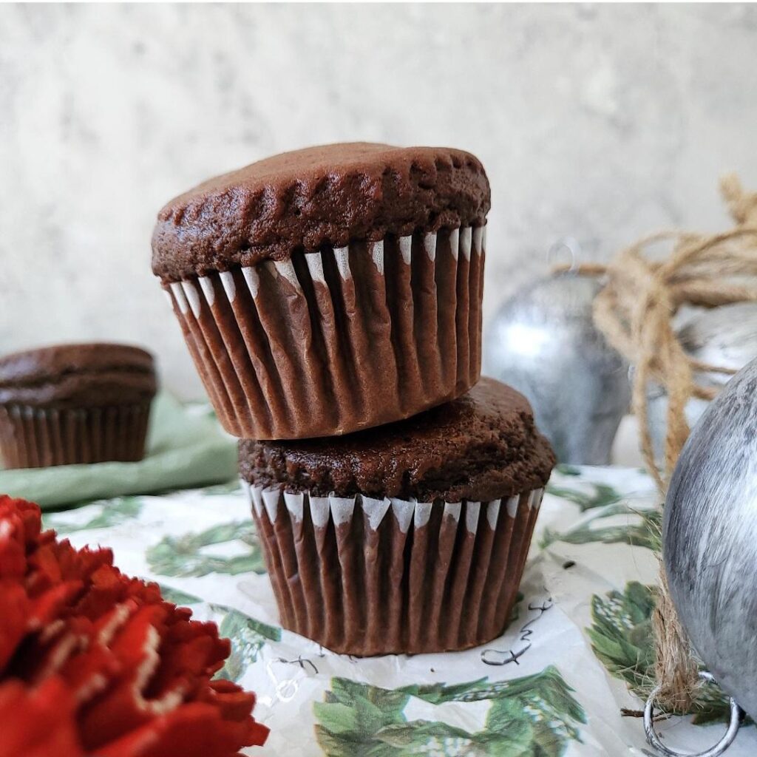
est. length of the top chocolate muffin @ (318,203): 6.6 cm
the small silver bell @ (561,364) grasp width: 4.0 cm
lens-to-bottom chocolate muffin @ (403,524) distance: 21.8 cm
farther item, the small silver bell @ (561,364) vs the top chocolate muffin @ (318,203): the small silver bell
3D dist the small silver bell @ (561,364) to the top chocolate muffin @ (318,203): 14.2 cm
